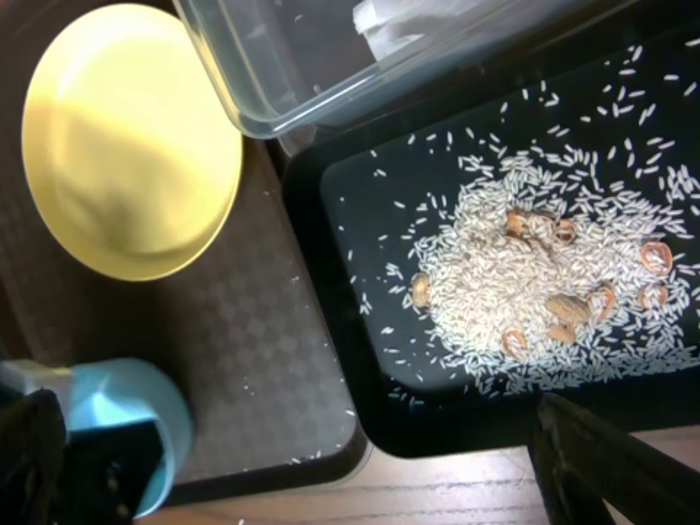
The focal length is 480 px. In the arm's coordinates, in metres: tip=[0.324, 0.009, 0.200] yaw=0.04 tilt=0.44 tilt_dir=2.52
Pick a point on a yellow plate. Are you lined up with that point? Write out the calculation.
Yellow plate: at (130, 136)
Spot straight below the gripper: (412, 267)
Error right in the picture ≈ -0.202 m
Error up in the picture ≈ 0.082 m
Picture right, in the arm's axes = (cos(yaw), sin(yaw)) = (cos(0.04), sin(0.04)) = (0.999, 0.040)
Picture up, in the arm's axes = (-sin(yaw), cos(yaw)) = (-0.040, 0.999)
Move = error right × picture right + error up × picture up = -0.202 × (0.999, 0.040) + 0.082 × (-0.040, 0.999) = (-0.205, 0.074) m
New position = tip + move = (0.324, 0.009) + (-0.205, 0.074) = (0.119, 0.083) m
Length of the move = √((-0.205)² + 0.074²) = 0.218 m
Lined up (within 0.02 m)? 0.218 ≥ 0.02, so no
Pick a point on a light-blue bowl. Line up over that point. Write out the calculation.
Light-blue bowl: at (124, 394)
Spot straight below the gripper: (412, 267)
Error right in the picture ≈ -0.186 m
Error up in the picture ≈ -0.097 m
Picture right, in the arm's axes = (cos(yaw), sin(yaw)) = (cos(0.04), sin(0.04)) = (0.999, 0.040)
Picture up, in the arm's axes = (-sin(yaw), cos(yaw)) = (-0.040, 0.999)
Move = error right × picture right + error up × picture up = -0.186 × (0.999, 0.040) + (-0.097) × (-0.040, 0.999) = (-0.182, -0.104) m
New position = tip + move = (0.324, 0.009) + (-0.182, -0.104) = (0.142, -0.095) m
Length of the move = √((-0.182)² + (-0.104)²) = 0.210 m
Lined up before moving (within 0.02 m)? 0.210 ≥ 0.02, so no
